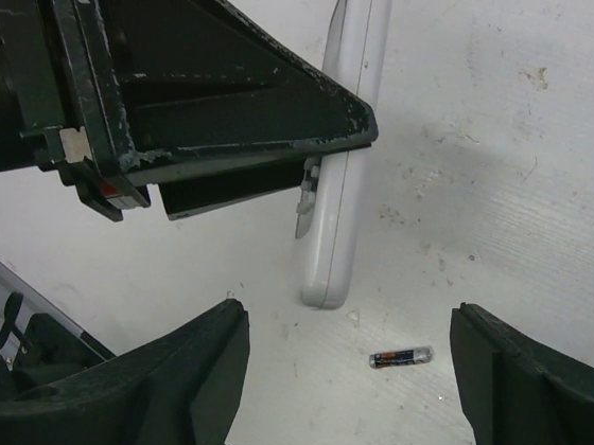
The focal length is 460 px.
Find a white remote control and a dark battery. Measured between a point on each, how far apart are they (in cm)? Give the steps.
White remote control: at (329, 209), depth ≈ 15.6 cm
Dark battery: at (416, 355), depth ≈ 31.2 cm
Offset in the image plane ≈ 9.7 cm
Depth offset = 31.2 − 15.6 = 15.6 cm
Distance = √(offset in the image plane² + depth offset²) = √(9.7² + 15.6²) = 18.4 cm
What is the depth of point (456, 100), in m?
0.323
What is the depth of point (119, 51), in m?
0.129
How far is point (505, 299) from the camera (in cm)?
30.1
